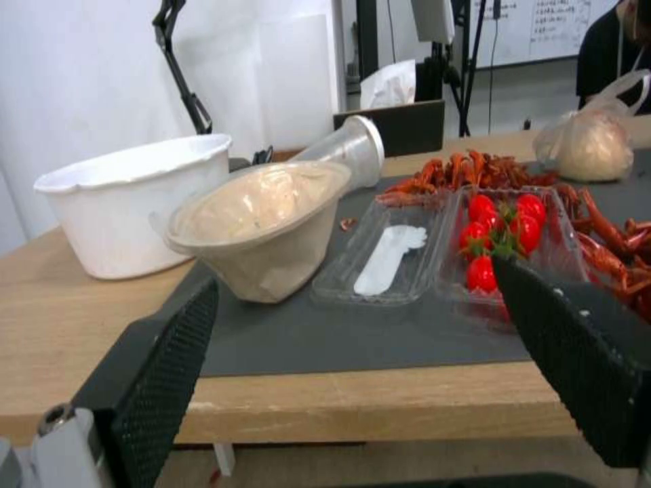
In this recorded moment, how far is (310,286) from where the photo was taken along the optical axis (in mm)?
312

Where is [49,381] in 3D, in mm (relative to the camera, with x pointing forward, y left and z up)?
(264, 225, -81)

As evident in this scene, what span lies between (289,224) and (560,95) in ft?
9.74

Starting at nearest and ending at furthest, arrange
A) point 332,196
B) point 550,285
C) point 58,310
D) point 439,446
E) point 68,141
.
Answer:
point 550,285, point 332,196, point 58,310, point 68,141, point 439,446

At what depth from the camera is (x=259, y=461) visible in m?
1.08

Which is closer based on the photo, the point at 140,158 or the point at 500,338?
the point at 500,338

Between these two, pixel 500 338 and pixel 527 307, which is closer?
pixel 527 307

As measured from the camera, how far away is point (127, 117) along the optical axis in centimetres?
82.9

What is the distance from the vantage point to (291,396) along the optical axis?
0.21 m

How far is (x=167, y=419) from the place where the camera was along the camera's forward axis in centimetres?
8.5

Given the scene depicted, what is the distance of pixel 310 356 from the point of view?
238 millimetres

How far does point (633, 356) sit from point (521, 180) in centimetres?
41.2

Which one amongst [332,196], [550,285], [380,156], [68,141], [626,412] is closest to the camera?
[626,412]

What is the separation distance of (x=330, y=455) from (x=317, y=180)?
0.90 meters

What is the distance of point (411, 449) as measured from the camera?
3.480 feet

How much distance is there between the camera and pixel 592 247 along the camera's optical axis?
0.26 m

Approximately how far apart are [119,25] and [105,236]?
61.3cm

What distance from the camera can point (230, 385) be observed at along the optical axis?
0.749 ft

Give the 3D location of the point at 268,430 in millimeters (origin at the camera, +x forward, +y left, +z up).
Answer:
(212, 37, -88)

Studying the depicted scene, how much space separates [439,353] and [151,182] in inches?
11.89

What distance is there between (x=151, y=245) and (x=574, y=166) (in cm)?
53.7

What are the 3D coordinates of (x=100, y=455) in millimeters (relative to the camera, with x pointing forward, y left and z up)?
(66, 46, -31)

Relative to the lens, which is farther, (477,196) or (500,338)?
(477,196)
